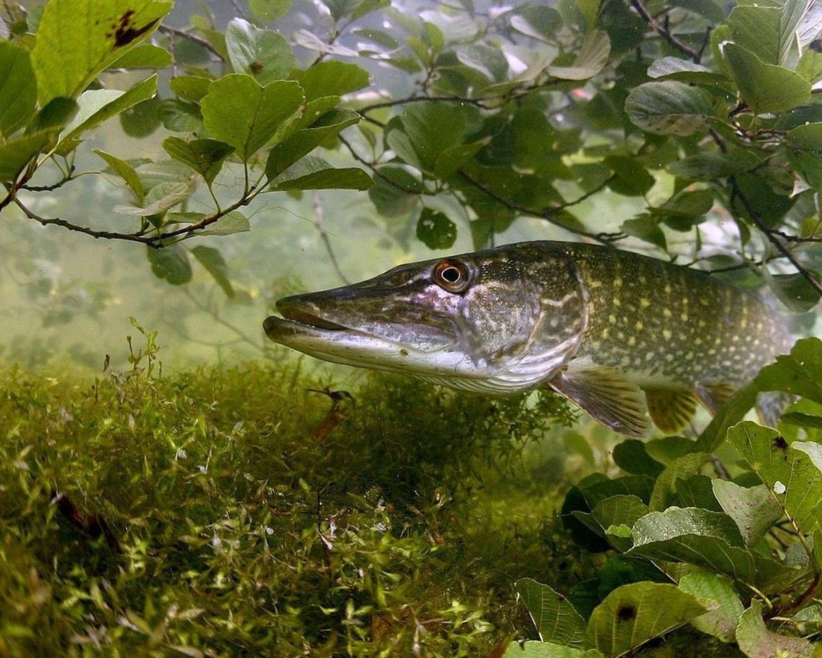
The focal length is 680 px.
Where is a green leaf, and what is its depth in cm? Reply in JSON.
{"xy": [693, 540], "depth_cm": 32.7}
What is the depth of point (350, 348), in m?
0.407
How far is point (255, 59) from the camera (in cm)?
40.9
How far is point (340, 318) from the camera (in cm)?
41.1
